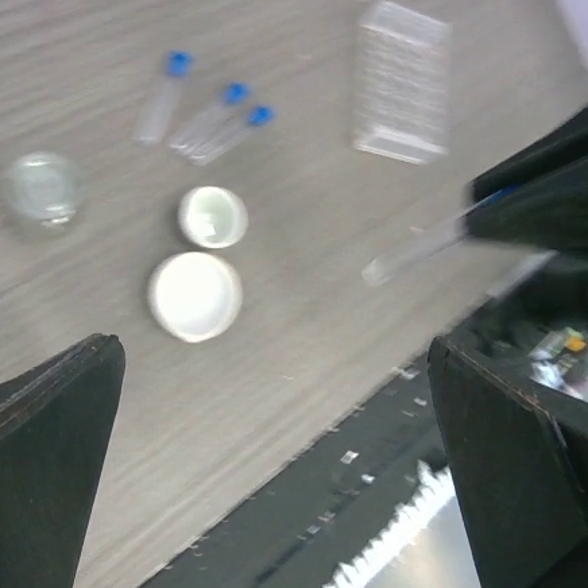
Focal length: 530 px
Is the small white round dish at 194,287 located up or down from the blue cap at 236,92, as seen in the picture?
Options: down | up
down
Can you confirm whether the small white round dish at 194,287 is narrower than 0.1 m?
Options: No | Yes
Yes
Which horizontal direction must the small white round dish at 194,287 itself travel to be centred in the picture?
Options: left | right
right
